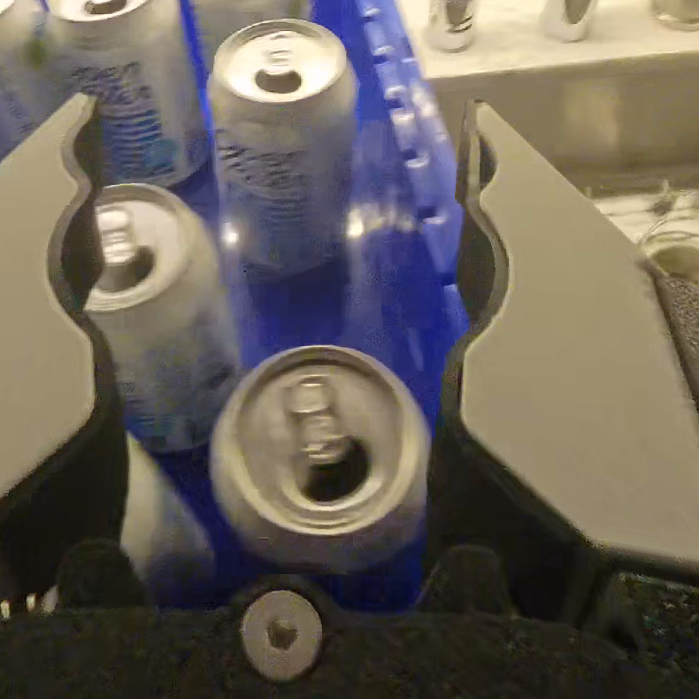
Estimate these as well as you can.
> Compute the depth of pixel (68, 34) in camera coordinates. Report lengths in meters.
about 0.30 m
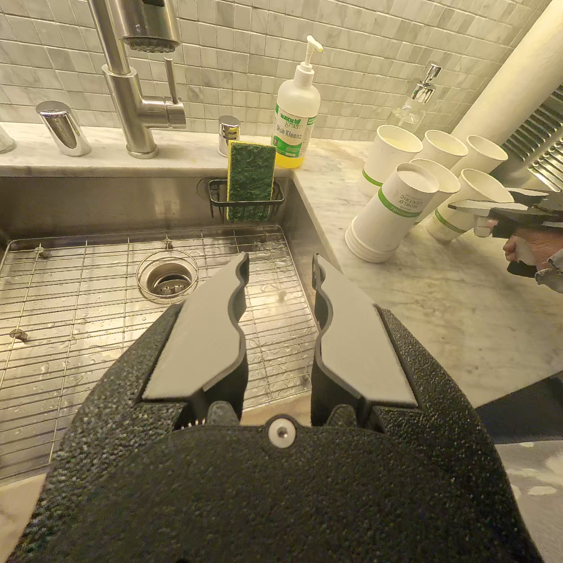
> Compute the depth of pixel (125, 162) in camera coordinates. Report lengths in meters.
about 0.42 m
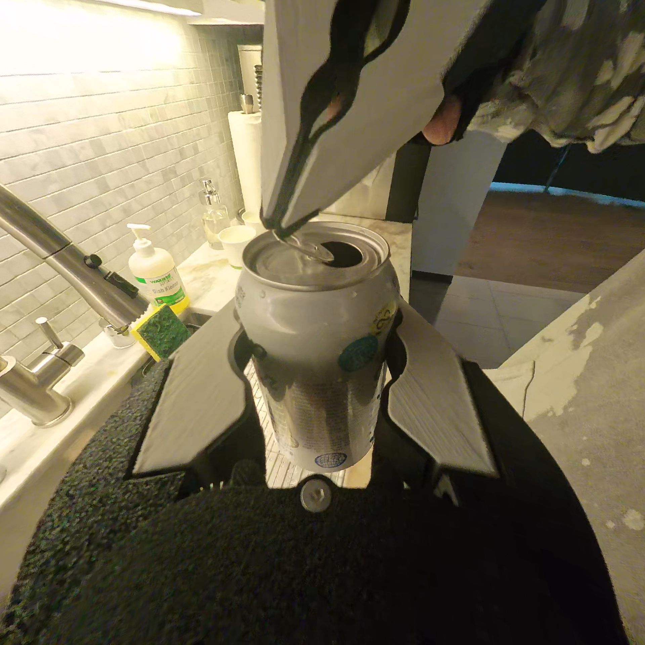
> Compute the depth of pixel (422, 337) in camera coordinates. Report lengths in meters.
about 0.10 m
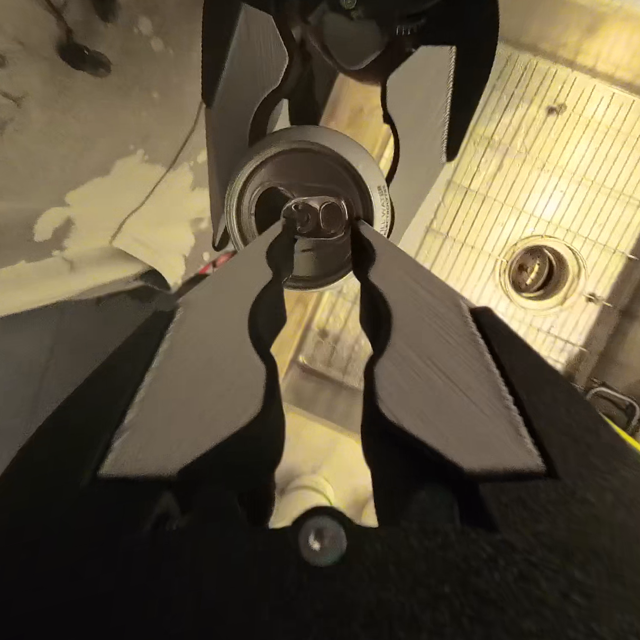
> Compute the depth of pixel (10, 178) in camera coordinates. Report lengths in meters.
about 0.22 m
